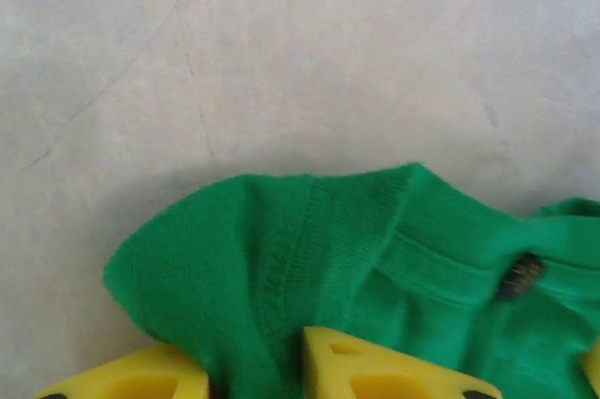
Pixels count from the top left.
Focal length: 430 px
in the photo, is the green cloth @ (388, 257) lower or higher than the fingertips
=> higher
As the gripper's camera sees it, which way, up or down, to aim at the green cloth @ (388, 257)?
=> up
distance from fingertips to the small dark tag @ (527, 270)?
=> roughly 80 millimeters
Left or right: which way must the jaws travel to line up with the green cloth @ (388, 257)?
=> right
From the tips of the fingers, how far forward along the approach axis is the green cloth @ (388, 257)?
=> roughly 15 millimeters
